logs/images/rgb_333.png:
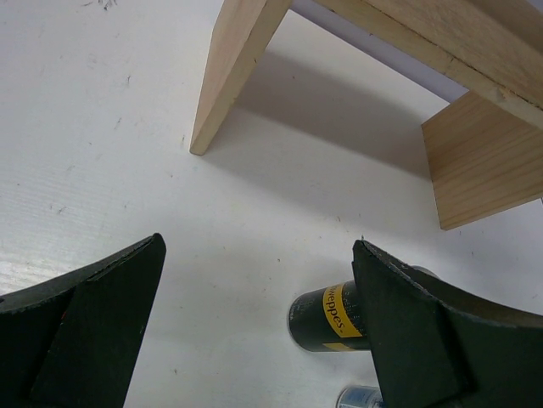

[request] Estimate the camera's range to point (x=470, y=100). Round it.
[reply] 50cm
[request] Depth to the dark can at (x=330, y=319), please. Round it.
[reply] 27cm
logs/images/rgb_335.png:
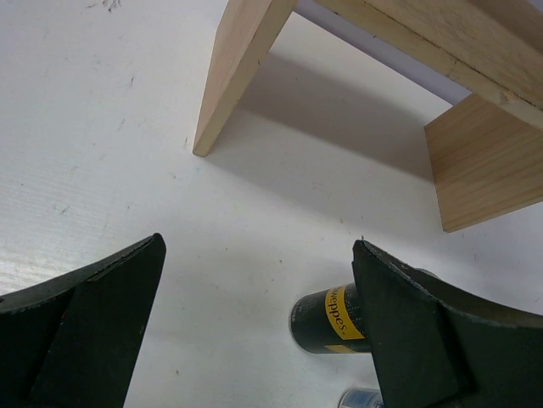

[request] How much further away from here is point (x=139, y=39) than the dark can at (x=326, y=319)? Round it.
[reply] 9cm
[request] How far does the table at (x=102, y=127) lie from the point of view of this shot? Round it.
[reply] 31cm
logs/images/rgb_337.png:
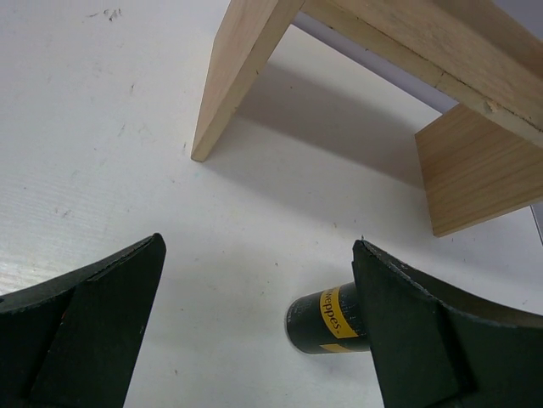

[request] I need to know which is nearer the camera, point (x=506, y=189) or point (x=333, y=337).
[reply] point (x=333, y=337)
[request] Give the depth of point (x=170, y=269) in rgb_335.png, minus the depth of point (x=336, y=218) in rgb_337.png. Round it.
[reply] -13cm
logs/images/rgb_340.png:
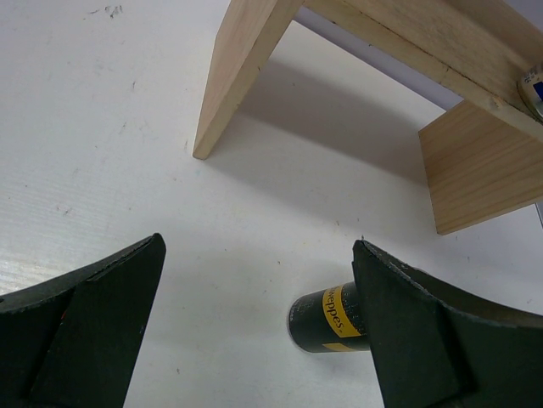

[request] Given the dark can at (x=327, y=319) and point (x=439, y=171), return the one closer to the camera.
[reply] the dark can at (x=327, y=319)
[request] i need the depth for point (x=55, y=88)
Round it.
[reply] 31cm
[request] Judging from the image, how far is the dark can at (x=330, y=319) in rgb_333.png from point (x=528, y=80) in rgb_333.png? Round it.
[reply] 26cm
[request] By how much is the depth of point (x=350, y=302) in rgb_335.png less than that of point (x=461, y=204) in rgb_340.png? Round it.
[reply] 23cm
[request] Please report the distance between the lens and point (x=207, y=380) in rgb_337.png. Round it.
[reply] 28cm
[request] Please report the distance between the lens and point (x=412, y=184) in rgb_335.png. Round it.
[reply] 50cm
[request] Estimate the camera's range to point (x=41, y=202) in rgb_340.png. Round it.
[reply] 27cm
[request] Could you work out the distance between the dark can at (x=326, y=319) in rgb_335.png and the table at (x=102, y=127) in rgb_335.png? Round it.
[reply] 27cm
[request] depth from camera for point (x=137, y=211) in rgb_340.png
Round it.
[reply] 31cm
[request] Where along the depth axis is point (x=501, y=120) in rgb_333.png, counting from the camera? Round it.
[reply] 45cm
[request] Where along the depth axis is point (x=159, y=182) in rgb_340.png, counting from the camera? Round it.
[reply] 33cm
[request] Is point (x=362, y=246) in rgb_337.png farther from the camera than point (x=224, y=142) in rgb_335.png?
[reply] no
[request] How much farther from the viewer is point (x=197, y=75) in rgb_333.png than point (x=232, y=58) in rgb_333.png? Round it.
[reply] 14cm
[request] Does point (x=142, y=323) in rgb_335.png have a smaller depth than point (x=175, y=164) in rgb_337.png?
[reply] yes
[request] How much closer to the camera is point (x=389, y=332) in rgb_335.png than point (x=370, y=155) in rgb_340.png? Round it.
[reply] 39cm
